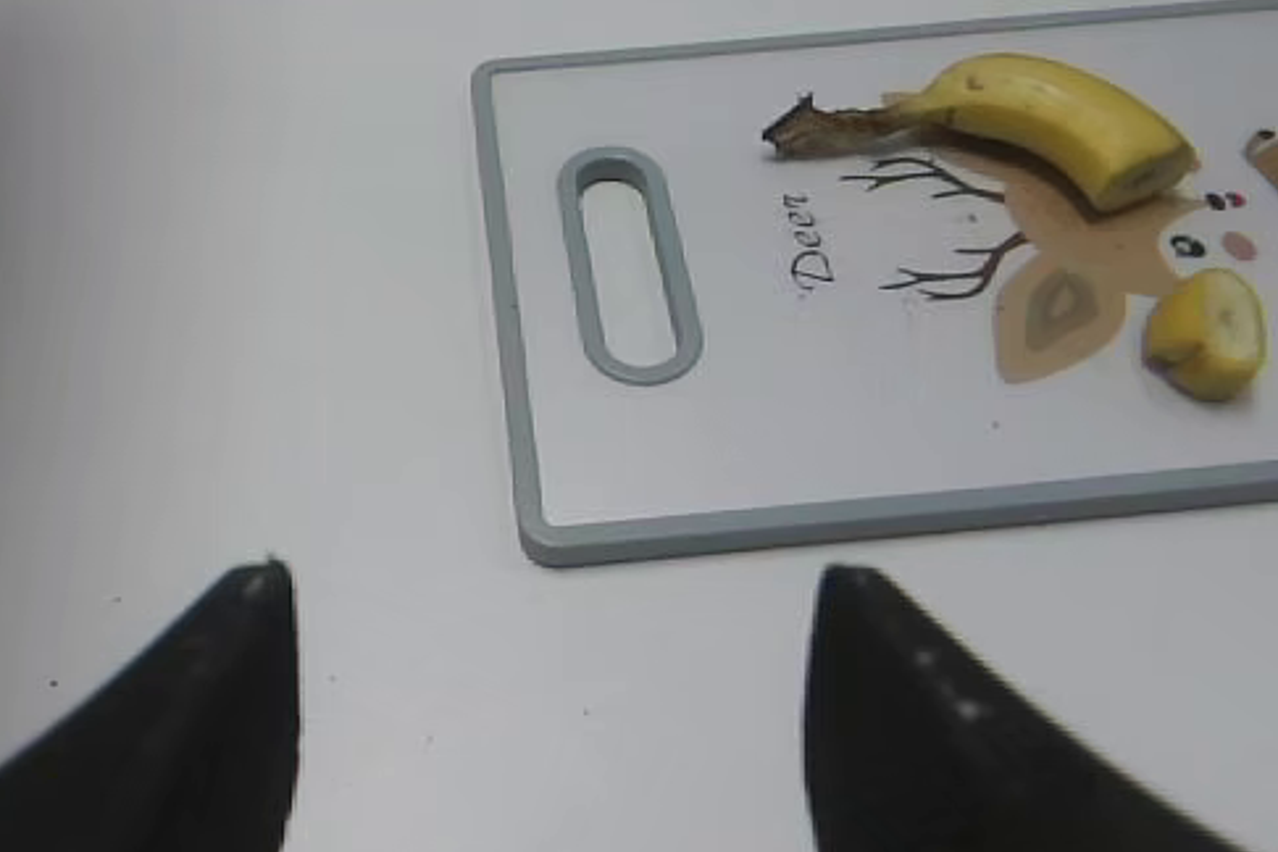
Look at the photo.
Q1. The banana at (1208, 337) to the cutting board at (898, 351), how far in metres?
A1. 0.091

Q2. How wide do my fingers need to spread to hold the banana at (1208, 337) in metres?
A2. 0.036

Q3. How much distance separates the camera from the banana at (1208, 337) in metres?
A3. 0.399

